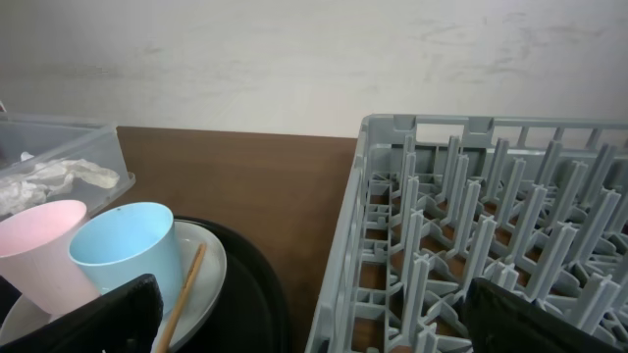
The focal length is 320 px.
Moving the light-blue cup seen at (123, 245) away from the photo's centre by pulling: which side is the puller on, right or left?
left
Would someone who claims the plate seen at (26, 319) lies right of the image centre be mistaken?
yes
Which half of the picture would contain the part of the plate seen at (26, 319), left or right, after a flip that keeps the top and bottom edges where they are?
right
